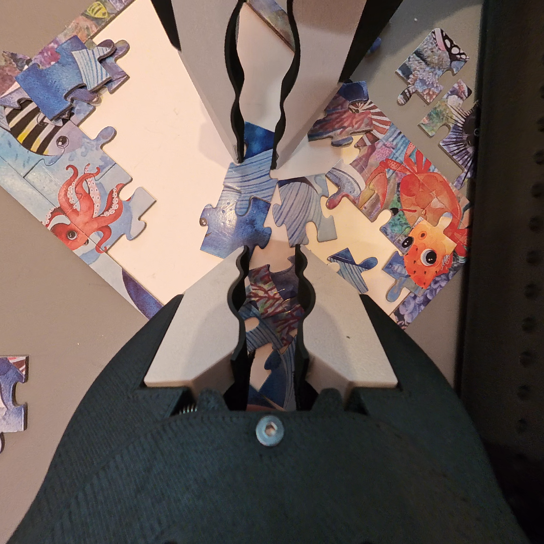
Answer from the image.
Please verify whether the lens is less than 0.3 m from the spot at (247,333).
yes
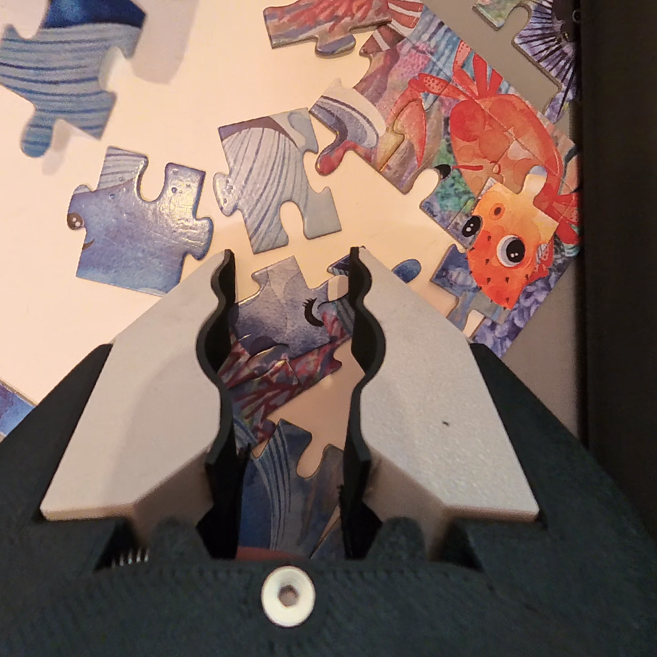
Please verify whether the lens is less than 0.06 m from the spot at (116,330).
no
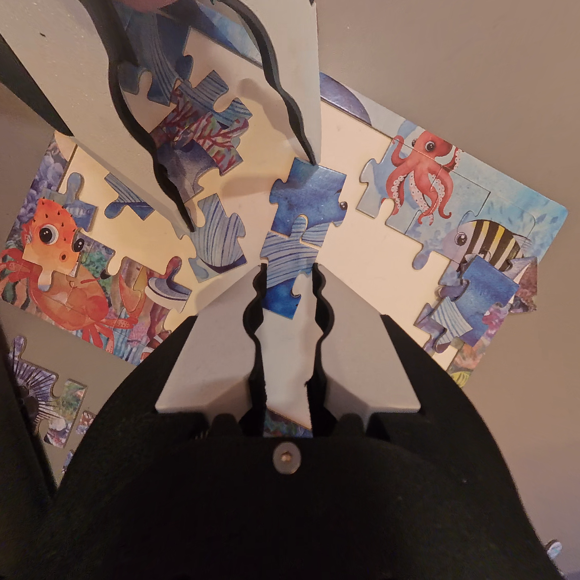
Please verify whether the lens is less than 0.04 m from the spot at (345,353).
no
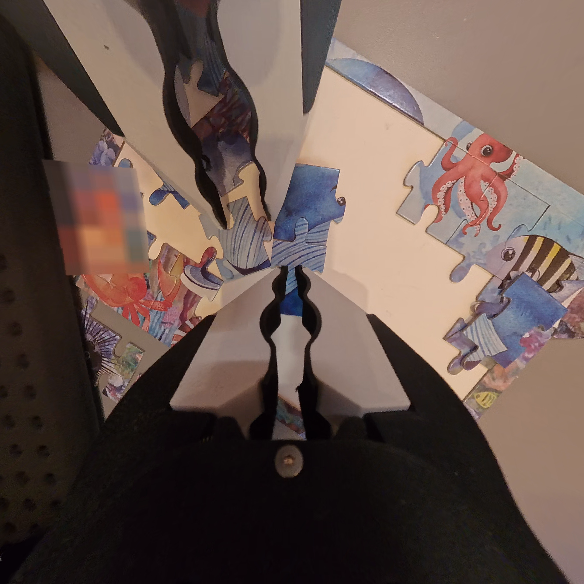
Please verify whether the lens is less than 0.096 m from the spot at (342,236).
no
